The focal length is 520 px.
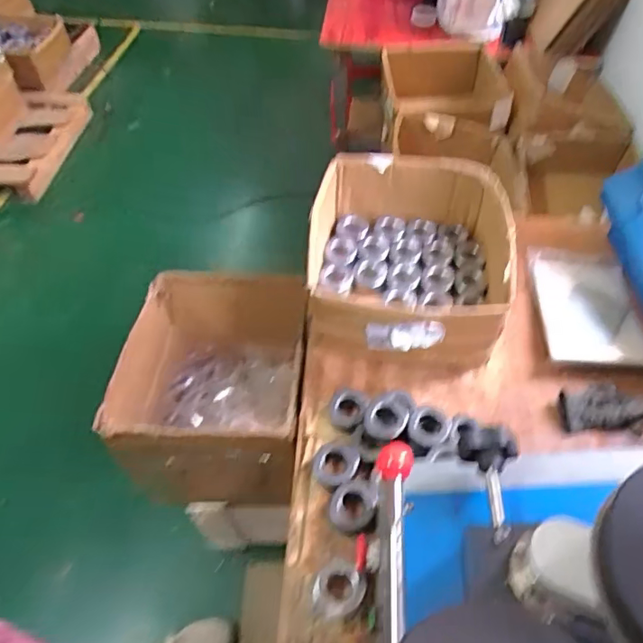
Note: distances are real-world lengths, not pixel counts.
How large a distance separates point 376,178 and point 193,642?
1065 mm

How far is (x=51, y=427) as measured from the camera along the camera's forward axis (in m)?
1.54

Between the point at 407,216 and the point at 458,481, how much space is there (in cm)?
61.5

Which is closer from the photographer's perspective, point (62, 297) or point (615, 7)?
point (615, 7)

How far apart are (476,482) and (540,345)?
1.533 ft

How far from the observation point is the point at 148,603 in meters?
1.48

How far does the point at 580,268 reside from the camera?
3.213 ft

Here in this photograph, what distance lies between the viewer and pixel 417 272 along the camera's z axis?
96.0 cm

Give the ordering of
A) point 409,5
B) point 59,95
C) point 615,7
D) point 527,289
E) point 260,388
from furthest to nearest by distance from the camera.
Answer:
1. point 59,95
2. point 409,5
3. point 615,7
4. point 260,388
5. point 527,289

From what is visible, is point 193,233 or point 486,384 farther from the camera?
point 193,233

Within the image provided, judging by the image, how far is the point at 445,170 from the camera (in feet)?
3.09

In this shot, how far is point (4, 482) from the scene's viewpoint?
4.885 ft

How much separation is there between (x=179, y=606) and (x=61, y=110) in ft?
6.19

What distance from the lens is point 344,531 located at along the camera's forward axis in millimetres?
723

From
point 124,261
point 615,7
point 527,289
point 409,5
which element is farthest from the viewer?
point 124,261

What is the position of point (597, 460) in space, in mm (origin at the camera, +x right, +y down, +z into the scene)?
(308, 153, 555)

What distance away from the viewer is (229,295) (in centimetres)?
101.8

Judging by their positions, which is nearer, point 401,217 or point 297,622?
point 297,622

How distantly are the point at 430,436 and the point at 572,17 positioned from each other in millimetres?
1372

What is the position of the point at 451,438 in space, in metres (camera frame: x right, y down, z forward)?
(0.194, 0.168, 0.760)

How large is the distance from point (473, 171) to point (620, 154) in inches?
23.84

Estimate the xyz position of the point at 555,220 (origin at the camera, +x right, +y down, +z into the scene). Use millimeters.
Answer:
(519, -222, 1063)

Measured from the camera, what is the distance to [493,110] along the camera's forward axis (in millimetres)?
1246
